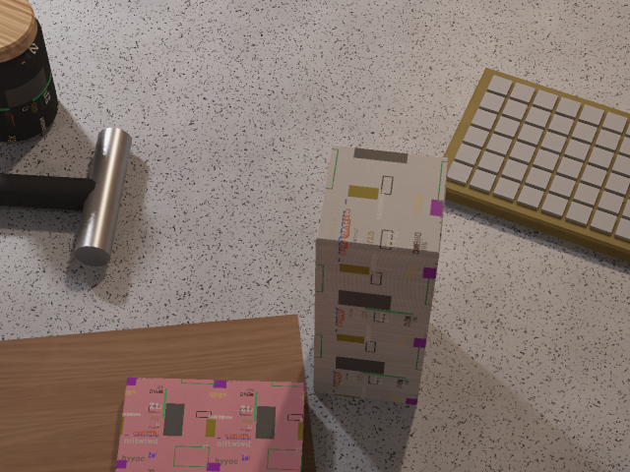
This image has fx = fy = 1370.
> What's farther from the viewpoint: the hammer at (x=81, y=195) or the box at (x=376, y=271)?
The hammer
> Camera distance of pixel (x=465, y=345)? A rough figure will do.
98 cm
> how far away is pixel (x=411, y=381) from the camera in this shot
A rough figure will do.
92 cm
> please estimate depth for pixel (x=442, y=289)
A rough figure will do.
100 cm
> Give me the range from the camera to pixel (x=334, y=122). A rough figure will do.
109 cm
> Could you tell me how far apart the box at (x=376, y=271) and the hammer at (x=81, y=195) really are? A rough figure will do.
30 cm
> What's the depth to pixel (x=451, y=219)? A rough figure will do.
104 cm
> In this picture, how far from the camera is pixel (x=12, y=140)? A rough figure will do.
107 cm
